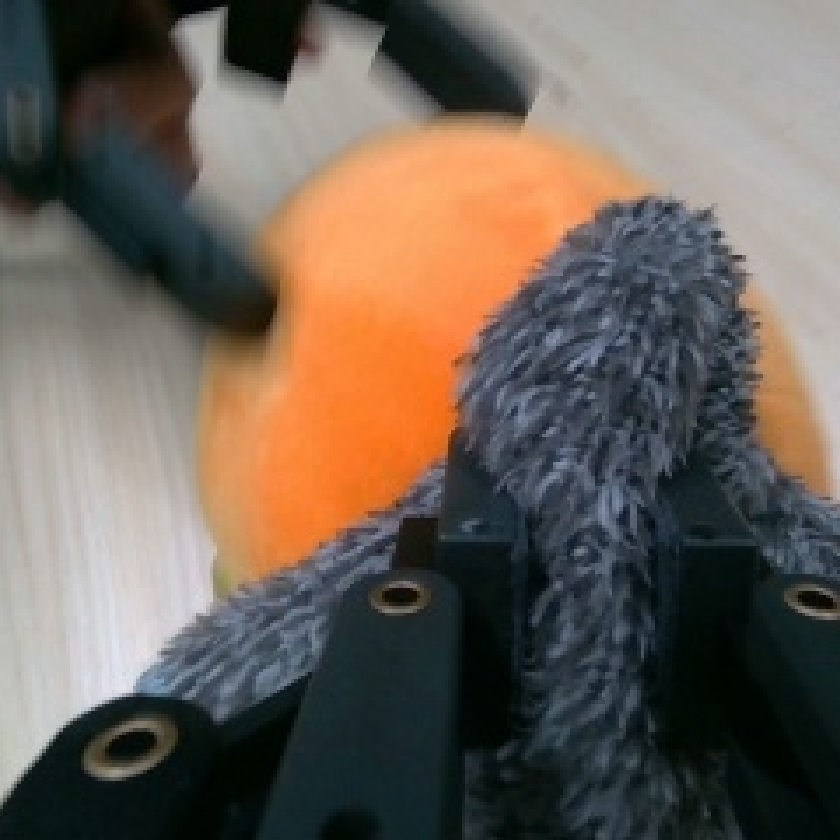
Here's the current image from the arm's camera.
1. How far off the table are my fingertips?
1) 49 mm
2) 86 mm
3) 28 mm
2) 86 mm
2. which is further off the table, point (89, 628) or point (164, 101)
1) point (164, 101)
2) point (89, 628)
1) point (164, 101)
